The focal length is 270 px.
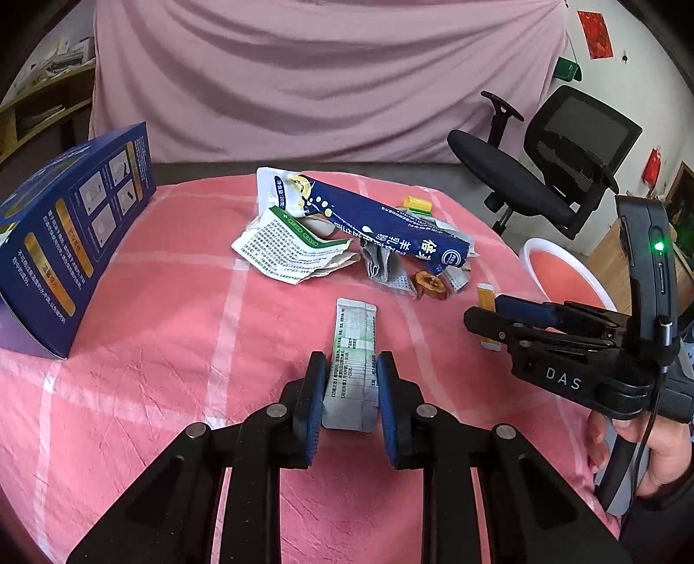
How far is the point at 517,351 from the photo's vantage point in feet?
0.40

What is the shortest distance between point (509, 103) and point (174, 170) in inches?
56.60

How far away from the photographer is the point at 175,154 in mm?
719

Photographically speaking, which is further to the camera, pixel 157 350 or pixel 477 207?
pixel 477 207

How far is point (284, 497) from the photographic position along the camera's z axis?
0.09 m

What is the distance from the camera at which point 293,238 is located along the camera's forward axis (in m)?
0.18

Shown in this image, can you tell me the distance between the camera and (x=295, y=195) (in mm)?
183

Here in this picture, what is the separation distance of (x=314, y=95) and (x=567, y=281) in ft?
2.96

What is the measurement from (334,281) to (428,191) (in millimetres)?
250

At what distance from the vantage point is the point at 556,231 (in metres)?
1.50

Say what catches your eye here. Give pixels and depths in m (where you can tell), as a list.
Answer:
- pink checked cloth (174, 347): 0.118 m
- yellow sachet (485, 293): 0.212 m
- blue box (74, 226)
- office chair (515, 178): 0.565 m
- white-and-green sachet (354, 339): 0.141 m

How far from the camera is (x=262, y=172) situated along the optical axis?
18.1 centimetres

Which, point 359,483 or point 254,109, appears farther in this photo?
point 254,109

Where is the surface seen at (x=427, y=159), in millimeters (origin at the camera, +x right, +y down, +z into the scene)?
(325, -551, 964)

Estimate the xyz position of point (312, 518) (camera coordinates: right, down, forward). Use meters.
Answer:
(-0.015, 0.095, 0.082)

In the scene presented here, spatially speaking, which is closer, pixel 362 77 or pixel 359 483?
pixel 359 483

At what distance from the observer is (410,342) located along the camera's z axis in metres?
0.15

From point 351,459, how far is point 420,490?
0.123 feet
